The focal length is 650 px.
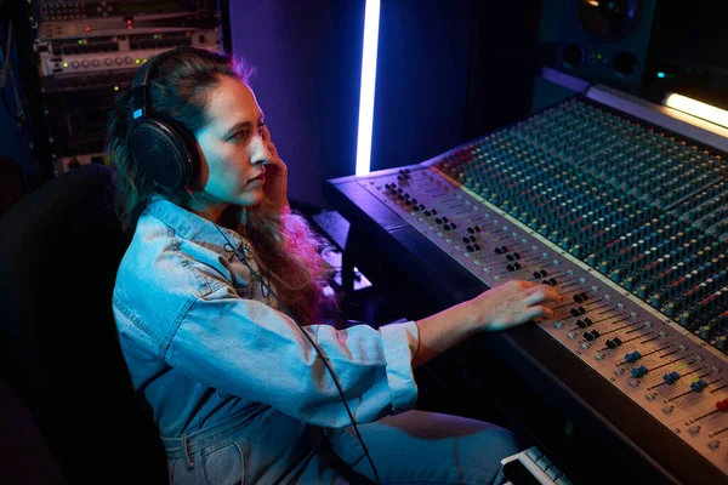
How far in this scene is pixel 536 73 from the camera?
1891 mm

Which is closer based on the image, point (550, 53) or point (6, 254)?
point (6, 254)

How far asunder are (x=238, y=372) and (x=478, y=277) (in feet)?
1.60

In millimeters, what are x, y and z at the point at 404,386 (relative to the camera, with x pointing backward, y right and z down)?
(-936, 59, 208)

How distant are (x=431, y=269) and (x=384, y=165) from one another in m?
1.17

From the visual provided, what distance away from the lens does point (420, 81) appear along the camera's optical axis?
2170mm

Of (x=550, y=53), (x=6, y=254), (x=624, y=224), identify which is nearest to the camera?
(x=6, y=254)

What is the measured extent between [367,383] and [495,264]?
1.26 ft

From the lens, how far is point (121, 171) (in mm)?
1067

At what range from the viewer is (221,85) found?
1.00m

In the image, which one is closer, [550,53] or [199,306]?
[199,306]

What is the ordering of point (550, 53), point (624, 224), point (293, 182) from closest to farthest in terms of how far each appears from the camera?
1. point (624, 224)
2. point (550, 53)
3. point (293, 182)

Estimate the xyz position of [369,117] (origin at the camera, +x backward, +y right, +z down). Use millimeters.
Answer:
(-2193, 19, -426)

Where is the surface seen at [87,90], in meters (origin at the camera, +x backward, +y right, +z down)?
(-1.93, -0.82, -0.45)

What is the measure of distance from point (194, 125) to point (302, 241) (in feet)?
1.45

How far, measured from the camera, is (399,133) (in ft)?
7.43

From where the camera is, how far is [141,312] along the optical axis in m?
0.93

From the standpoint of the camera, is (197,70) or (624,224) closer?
(197,70)

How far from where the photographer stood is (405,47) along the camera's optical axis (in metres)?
2.11

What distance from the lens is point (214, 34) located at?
6.56 ft

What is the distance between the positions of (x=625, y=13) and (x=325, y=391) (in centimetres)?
130

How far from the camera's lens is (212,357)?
891 mm

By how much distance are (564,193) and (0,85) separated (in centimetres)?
178
